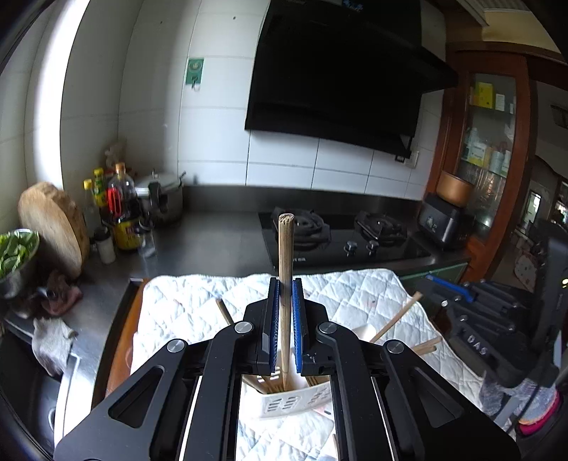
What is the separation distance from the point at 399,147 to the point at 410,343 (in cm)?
98.6

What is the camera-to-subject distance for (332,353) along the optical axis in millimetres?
69

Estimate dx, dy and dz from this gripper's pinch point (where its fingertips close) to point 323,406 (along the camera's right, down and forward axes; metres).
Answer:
(0.064, 0.268, 0.148)

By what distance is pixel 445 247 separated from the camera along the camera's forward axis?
35.62 inches

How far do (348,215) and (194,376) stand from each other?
116.6cm

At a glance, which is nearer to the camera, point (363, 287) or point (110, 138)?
point (363, 287)

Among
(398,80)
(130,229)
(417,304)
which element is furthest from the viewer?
(398,80)

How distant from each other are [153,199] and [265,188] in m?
0.532

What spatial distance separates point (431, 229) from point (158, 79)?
150.2cm

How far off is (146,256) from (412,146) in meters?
1.428

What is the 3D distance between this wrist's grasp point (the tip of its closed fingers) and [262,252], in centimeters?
61.5

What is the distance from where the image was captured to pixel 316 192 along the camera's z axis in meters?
1.076

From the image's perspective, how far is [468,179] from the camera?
3.198ft

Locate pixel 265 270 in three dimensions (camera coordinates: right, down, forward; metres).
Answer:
(-0.062, 0.124, 0.648)

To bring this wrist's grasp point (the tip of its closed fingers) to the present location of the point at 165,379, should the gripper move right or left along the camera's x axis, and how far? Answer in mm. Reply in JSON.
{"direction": "left", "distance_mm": 38}

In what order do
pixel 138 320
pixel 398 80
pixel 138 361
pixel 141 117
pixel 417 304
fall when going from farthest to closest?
1. pixel 398 80
2. pixel 141 117
3. pixel 417 304
4. pixel 138 320
5. pixel 138 361

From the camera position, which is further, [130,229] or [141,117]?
[141,117]

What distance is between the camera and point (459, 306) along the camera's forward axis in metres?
0.134

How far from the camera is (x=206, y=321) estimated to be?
41.8 cm

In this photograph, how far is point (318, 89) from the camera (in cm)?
78.1

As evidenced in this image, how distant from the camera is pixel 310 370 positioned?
66 millimetres

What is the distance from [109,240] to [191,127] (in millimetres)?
585

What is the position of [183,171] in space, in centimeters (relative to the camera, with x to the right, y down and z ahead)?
(-46.9, -26.6, 89.8)

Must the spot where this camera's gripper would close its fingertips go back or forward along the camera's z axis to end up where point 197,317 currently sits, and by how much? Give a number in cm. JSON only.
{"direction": "forward", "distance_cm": 29.1}

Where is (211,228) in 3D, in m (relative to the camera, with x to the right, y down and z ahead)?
(-0.295, -0.003, 0.826)

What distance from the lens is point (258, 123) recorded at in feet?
2.706

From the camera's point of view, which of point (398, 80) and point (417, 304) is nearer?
point (417, 304)
